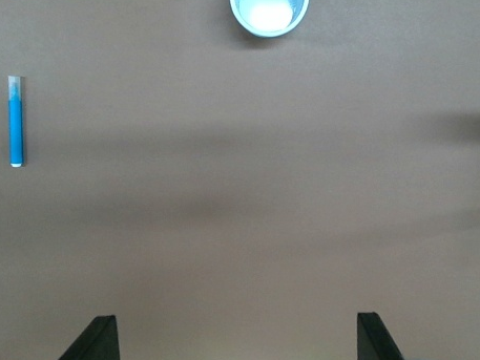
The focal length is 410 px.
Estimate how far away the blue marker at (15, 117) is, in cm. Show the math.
True size ≈ 12.8 cm
Edges: (15, 77), (15, 166)
Apparent size = 166 − 77 = 89 px
Depth = focal length × true size / apparent size = 410 × 12.8 / 89 = 59.0 cm
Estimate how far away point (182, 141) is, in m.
0.595
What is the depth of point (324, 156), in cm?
60.0
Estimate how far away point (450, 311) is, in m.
0.661
